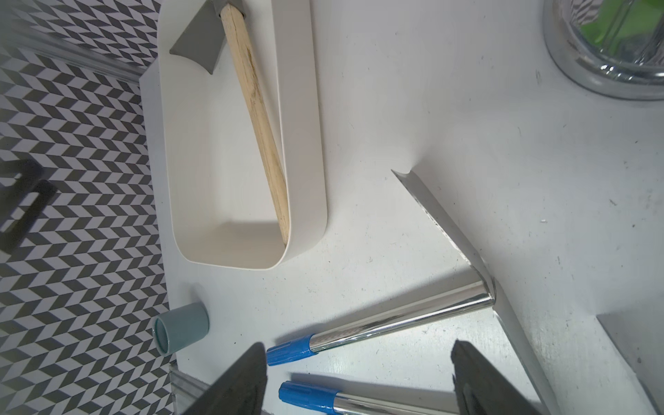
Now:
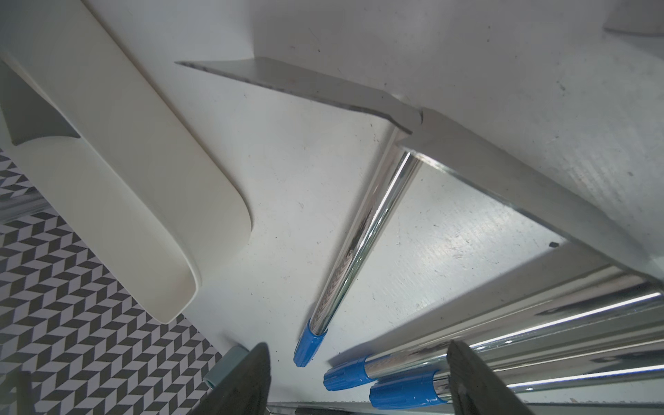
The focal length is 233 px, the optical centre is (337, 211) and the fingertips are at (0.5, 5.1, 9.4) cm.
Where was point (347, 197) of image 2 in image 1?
[409, 281]
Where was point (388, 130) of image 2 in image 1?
[467, 272]
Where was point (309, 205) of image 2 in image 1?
[376, 264]
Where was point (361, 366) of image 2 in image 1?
[331, 397]
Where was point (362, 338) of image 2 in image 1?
[339, 373]
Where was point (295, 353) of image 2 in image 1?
[271, 351]
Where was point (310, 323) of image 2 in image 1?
[310, 339]
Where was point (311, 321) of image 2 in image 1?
[313, 338]
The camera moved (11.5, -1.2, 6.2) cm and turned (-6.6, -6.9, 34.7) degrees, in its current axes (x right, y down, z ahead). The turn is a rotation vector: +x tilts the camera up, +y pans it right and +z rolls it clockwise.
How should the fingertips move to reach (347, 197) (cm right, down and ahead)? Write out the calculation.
Match in image 1: (409, 281)
Lens distortion: small
Without the rotation = (409, 281) rotated by (6.6, 6.9, -34.7) degrees = (459, 194)
Shift in x = 459 - 347 = 112 px
Pixels from centre = 459 - 337 = 122 px
Depth = (focal length * move right - pixels from centre * move ahead) / shift = (233 * 11.5 - 122 * 6.2) / 112 = (2679.5 - 756.4) / 112 = 1923.1 / 112 = 17.2 cm
Right of the camera = (x - centre x) * depth / focal length = (347 - 337) * 17.2 / 233 = 0.7 cm
Down from the camera = (y - centre y) * depth / focal length = (197 - 211) * 17.2 / 233 = -1.0 cm
From the fingertips = (right, down, depth) - fingertips = (0.7, -1.0, 17.2) - (0.5, 5.1, 9.4) = (0.2, -6.1, 7.8) cm
Is that point where the fingertips would close? no
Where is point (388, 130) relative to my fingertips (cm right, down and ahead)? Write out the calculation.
Match in image 1: (467, 272)
Lens distortion: small
Without the rotation = (467, 272) rotated by (6.6, 6.9, -34.7) degrees = (510, 150)
Shift in x = 510 - 388 = 122 px
Pixels from centre = 510 - 337 = 173 px
Depth = (focal length * move right - pixels from centre * move ahead) / shift = (233 * 11.5 - 173 * 6.2) / 122 = (2679.5 - 1072.6) / 122 = 1606.9 / 122 = 13.2 cm
Right of the camera ≈ 2.9 cm
Down from the camera ≈ -4.3 cm
From the fingertips = (right, down, depth) - fingertips = (2.9, -4.3, 13.2) - (0.5, 5.1, 9.4) = (2.4, -9.4, 3.8) cm
Is that point where the fingertips would close? no
